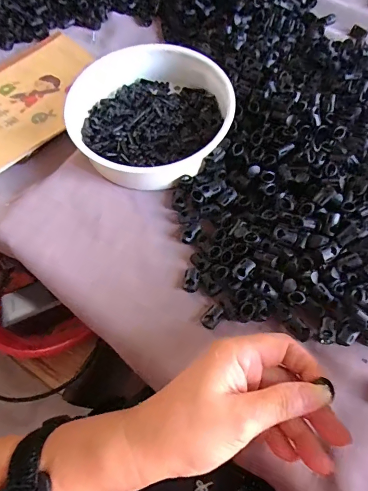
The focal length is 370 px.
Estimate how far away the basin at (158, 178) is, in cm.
38.5
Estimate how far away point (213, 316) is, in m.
0.309
